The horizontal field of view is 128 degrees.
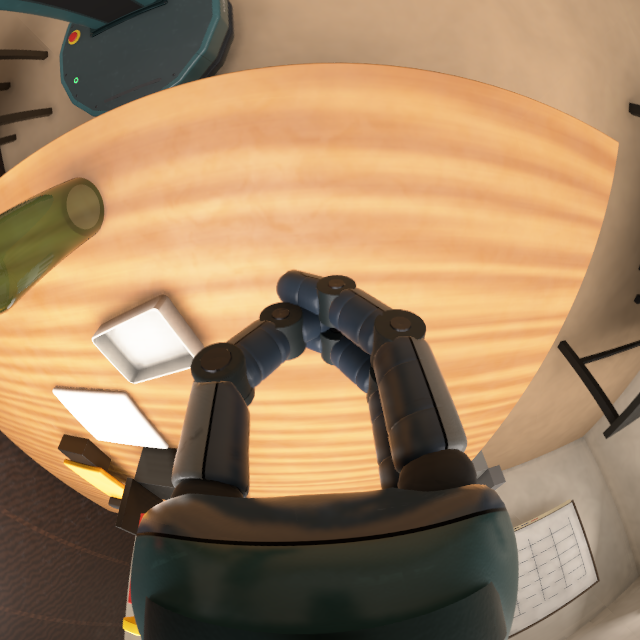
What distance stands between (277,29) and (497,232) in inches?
36.34

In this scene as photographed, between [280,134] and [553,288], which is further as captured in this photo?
[553,288]

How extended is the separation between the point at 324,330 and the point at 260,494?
77.1 centimetres

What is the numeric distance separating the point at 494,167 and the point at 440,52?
878mm

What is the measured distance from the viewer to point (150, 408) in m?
0.413

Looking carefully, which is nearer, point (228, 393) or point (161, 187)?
point (228, 393)

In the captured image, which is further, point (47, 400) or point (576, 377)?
point (576, 377)

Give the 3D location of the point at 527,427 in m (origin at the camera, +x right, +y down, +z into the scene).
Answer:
(2.200, 1.140, 2.324)

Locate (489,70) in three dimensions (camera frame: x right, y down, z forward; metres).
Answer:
(0.611, -0.899, 0.616)

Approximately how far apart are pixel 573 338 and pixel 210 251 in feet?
7.702

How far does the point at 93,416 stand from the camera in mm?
413

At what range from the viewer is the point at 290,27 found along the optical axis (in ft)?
1.813

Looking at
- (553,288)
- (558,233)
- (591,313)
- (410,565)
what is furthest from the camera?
(591,313)

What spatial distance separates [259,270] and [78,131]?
0.802 feet

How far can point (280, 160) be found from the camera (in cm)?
21.1

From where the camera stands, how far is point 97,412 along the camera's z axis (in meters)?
0.403

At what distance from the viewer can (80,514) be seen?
93.8 centimetres

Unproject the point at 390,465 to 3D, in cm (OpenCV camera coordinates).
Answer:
(1.8, 3.7, 6.5)

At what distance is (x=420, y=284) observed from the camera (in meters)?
0.296

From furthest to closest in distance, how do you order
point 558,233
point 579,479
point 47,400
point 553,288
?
point 579,479 > point 47,400 > point 553,288 > point 558,233

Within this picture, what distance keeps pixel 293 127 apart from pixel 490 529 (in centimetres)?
25.4

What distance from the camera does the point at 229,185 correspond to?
0.221 meters

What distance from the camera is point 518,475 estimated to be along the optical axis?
307.0 centimetres
